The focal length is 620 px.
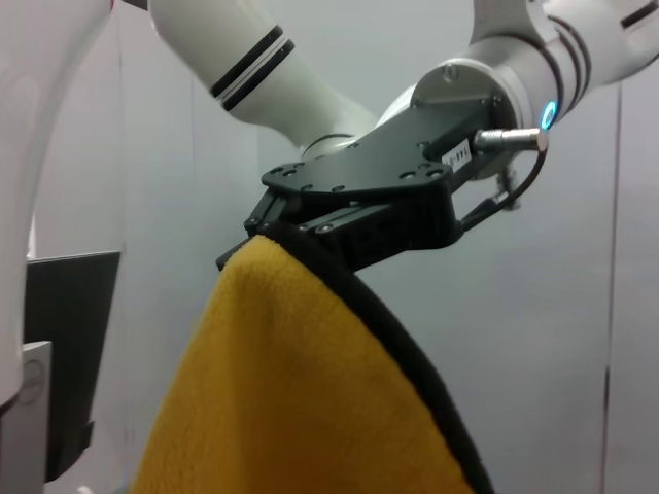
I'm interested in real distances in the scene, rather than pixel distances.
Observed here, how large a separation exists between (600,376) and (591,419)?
1.94 inches

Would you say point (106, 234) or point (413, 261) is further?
point (106, 234)

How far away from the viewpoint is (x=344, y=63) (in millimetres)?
701

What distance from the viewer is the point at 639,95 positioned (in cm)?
62.8

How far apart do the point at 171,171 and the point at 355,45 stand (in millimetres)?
348

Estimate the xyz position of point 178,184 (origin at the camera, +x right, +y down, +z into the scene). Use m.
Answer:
(-0.226, -0.091, 0.895)

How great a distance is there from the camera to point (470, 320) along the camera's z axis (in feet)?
2.31

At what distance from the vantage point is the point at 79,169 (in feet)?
3.11

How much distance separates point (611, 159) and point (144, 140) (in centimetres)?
62.1

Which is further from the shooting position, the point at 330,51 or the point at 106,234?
the point at 106,234

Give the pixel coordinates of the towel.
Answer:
[300,402]

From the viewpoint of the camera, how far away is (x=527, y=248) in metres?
0.68

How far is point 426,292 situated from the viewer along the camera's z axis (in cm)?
71.0

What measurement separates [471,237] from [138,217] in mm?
501

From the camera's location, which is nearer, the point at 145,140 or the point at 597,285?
the point at 597,285

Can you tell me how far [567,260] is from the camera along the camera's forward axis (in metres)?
0.67

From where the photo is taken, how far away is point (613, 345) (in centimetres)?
66.7

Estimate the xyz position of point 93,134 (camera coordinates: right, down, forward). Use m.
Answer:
(-0.361, -0.170, 0.932)
